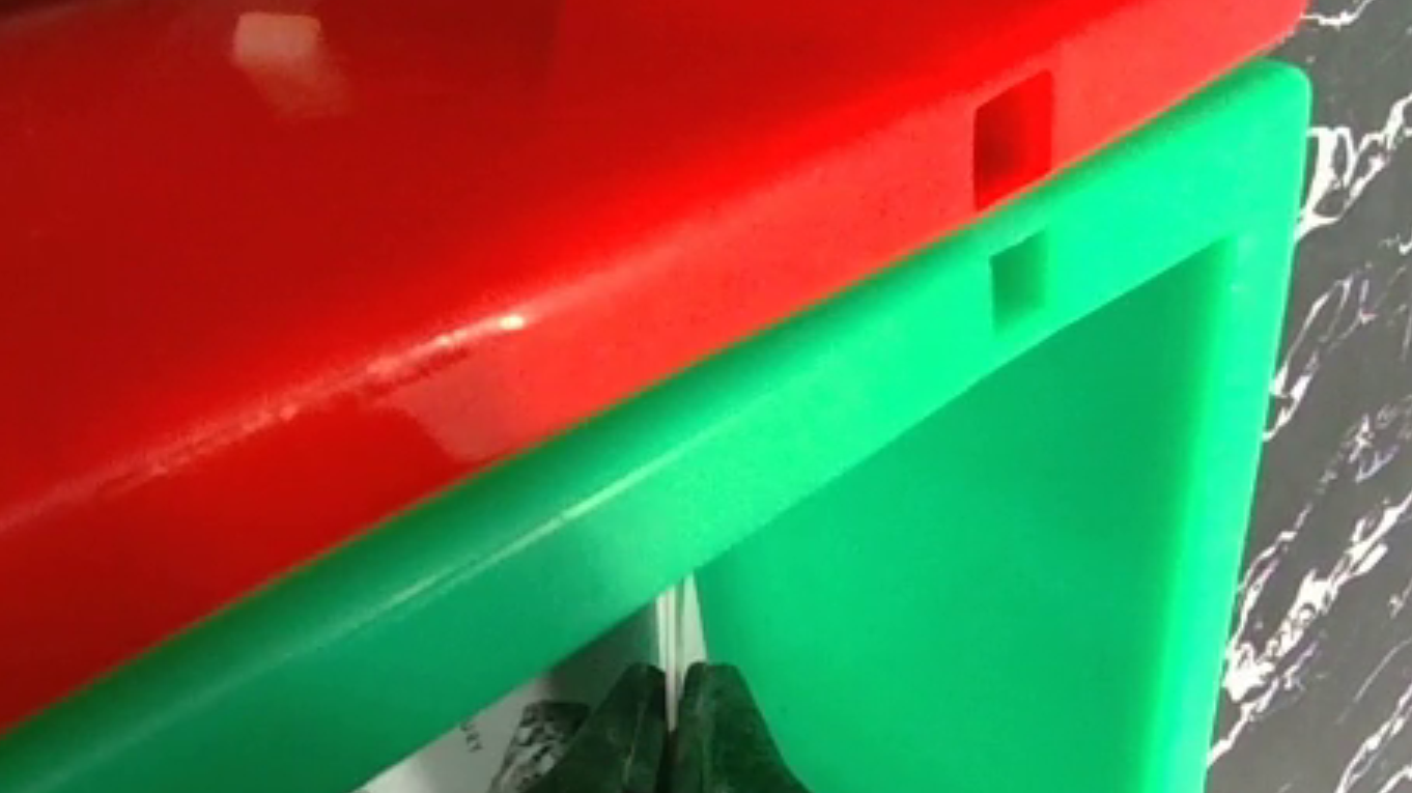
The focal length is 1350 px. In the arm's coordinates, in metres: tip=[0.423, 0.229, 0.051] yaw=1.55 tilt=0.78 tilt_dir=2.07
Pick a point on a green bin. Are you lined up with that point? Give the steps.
Green bin: at (978, 548)
Going straight down, the gripper lands at: (493, 561)
Gap right in the picture ≈ 0.027 m
Gap up in the picture ≈ 0.017 m
Picture right, in the arm's axes = (cos(yaw), sin(yaw)) = (cos(1.55), sin(1.55)) = (0.021, 1.000)
Picture up, in the arm's axes = (-sin(yaw), cos(yaw)) = (-1.000, 0.021)
Move = gap right × picture right + gap up × picture up = 0.027 × (0.021, 1.000) + 0.017 × (-1.000, 0.021) = (-0.016, 0.027) m
New position = tip + move = (0.423, 0.229) + (-0.016, 0.027) = (0.407, 0.256) m
Distance to move = √((-0.016)² + 0.027²) = 0.031 m
Lined up (within 0.02 m)? 0.031 ≥ 0.02, so no
